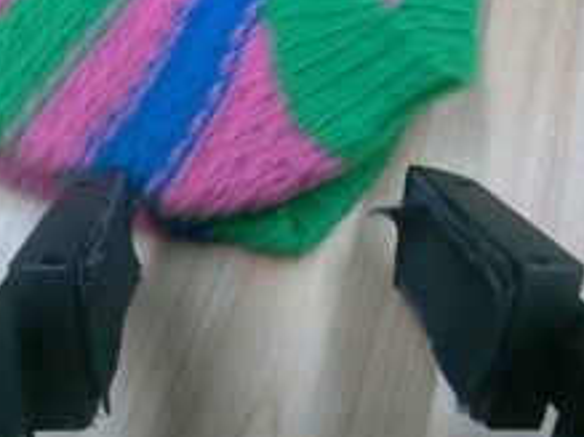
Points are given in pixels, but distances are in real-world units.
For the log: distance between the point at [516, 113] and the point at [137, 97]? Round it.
Around 8 centimetres
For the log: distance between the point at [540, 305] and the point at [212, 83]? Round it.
Around 7 centimetres
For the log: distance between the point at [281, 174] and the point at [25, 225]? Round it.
Around 5 centimetres
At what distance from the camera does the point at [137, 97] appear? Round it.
Around 11 centimetres
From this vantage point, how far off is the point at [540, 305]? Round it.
Around 8 centimetres
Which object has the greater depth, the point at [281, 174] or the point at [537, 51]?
The point at [537, 51]
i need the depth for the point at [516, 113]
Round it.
Around 13 centimetres
